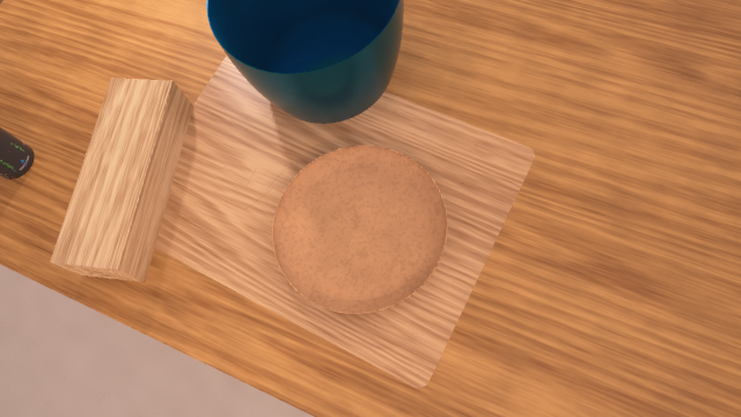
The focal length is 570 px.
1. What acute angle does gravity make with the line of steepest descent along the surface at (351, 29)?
90°
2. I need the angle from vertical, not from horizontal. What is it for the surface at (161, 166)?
0°
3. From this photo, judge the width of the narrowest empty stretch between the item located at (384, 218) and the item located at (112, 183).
15.0 centimeters
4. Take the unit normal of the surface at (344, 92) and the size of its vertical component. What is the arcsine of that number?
7°
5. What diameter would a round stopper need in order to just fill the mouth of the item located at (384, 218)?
20.2 centimeters
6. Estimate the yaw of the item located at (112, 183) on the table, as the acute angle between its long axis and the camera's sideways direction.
82°
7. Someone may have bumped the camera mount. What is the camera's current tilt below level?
68°
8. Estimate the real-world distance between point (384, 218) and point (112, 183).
32.3 centimeters
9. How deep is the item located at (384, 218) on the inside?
1.5 centimeters
